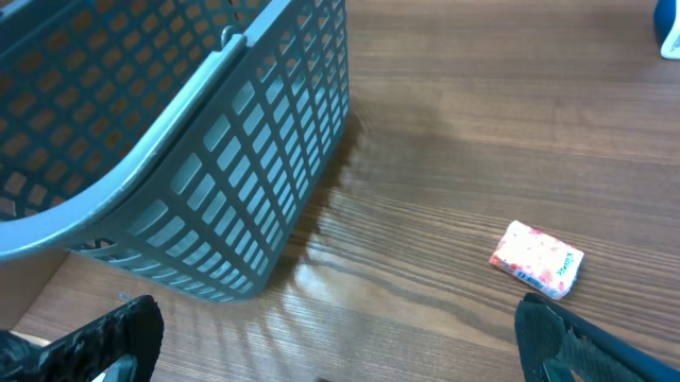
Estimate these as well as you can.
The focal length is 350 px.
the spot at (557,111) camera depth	49.9 centimetres.
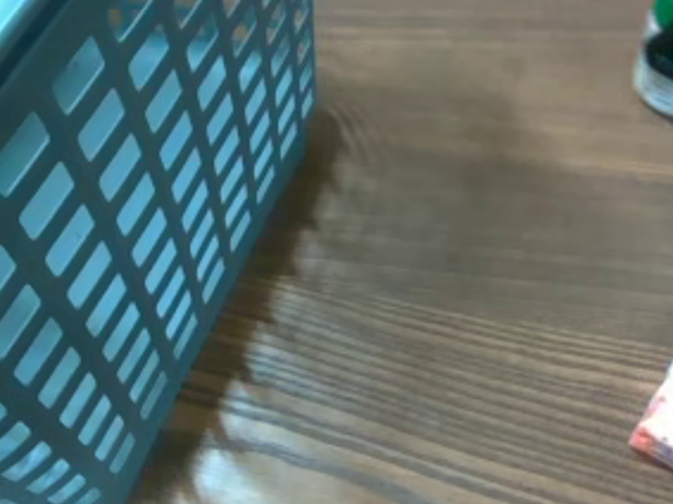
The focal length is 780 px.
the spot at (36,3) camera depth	20.3 centimetres.
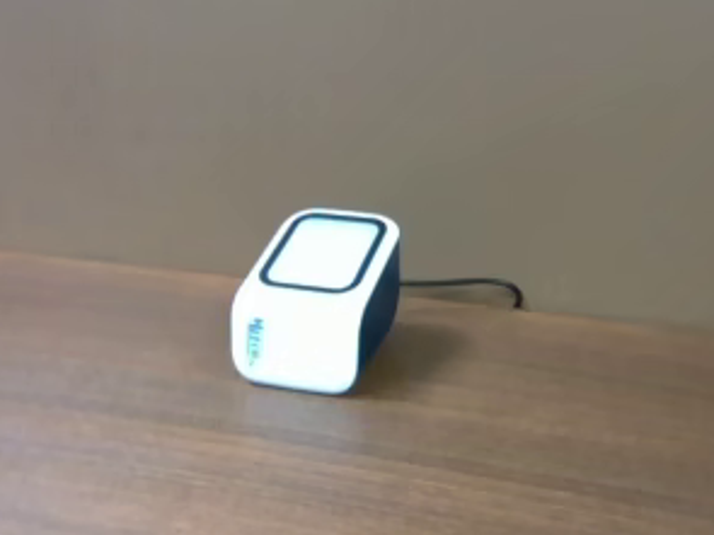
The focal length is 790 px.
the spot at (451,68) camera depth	58.6 centimetres.
